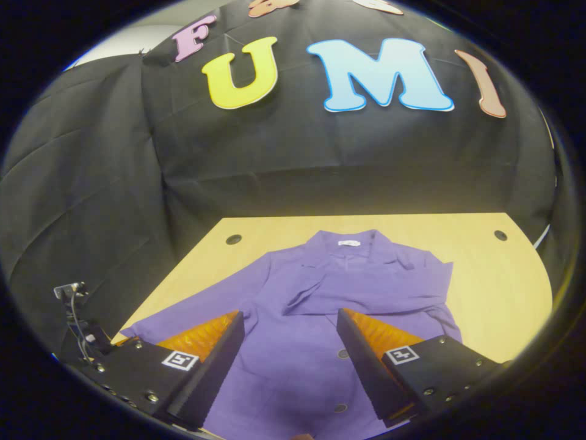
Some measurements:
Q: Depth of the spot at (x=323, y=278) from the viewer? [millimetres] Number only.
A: 378
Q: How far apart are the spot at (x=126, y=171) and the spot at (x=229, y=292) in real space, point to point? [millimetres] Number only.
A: 753
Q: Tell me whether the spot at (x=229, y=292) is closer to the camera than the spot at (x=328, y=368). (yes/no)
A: No
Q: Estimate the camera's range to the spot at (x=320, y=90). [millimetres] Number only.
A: 404
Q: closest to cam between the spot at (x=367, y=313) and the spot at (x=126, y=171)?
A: spot at (x=367, y=313)
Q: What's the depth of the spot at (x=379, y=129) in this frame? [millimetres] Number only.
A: 412
